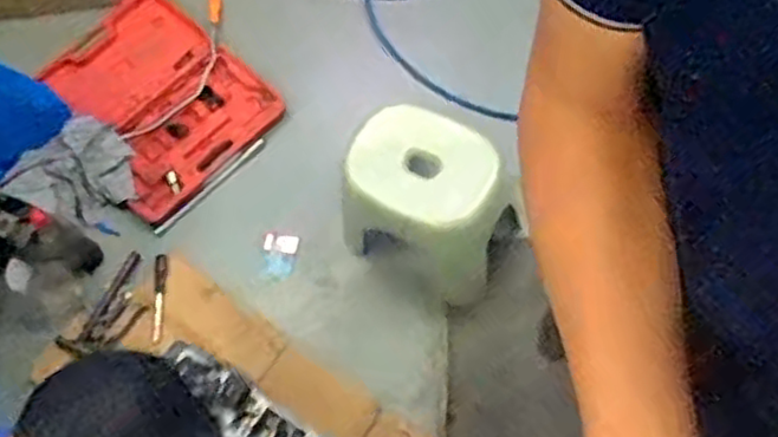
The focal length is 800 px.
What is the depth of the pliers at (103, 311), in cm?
164.7
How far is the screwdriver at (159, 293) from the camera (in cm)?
168.1
